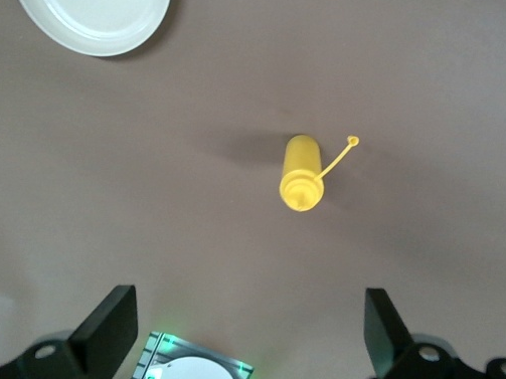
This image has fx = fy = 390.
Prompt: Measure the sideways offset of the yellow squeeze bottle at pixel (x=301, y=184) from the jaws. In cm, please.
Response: right: 3.5 centimeters

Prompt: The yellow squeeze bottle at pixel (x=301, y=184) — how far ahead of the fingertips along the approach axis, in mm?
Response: 238 millimeters

